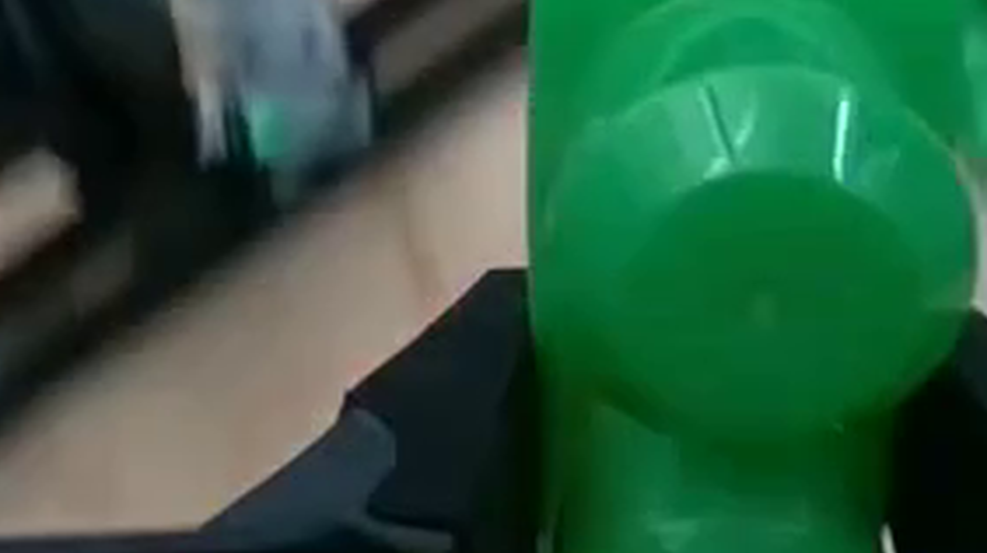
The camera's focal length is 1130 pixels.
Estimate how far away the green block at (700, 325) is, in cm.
7.7
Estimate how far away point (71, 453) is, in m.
0.454
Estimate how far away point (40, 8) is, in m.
0.365
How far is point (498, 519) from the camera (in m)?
0.062
